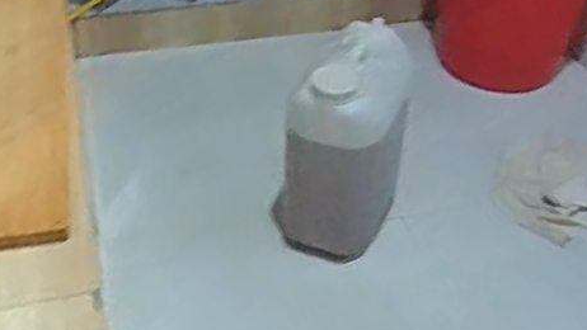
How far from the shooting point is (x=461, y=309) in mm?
1868

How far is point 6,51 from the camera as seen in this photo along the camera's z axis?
3.919ft

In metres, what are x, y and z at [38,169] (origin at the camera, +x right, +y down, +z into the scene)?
(-0.294, 0.005, 0.985)

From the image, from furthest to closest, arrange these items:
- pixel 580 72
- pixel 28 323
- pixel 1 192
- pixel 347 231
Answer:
pixel 580 72, pixel 347 231, pixel 1 192, pixel 28 323

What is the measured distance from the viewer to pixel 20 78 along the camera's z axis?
1.129 meters

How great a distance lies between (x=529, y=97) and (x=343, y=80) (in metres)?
0.660

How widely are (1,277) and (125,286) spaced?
1.091 meters

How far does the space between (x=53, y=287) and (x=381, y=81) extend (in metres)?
1.042

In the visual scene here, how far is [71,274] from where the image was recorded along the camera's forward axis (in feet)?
2.860

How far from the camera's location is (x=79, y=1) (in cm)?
242.8

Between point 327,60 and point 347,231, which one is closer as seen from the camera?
point 327,60

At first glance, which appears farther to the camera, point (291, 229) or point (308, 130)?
point (291, 229)

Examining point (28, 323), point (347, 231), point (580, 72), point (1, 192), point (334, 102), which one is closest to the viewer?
point (28, 323)

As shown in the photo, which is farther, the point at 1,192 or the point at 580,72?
the point at 580,72

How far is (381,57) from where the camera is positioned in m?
1.747

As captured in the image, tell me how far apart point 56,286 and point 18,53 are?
450 millimetres

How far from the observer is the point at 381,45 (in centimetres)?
173.7

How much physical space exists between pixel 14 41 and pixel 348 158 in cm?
73.6

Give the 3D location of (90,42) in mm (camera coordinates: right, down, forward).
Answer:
(-595, -362, 2488)

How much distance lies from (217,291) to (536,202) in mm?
772

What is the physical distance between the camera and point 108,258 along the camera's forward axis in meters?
1.928

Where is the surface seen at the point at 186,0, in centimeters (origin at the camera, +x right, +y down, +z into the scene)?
(-30.7, -47.3, 240.4)

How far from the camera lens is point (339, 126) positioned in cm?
166.4
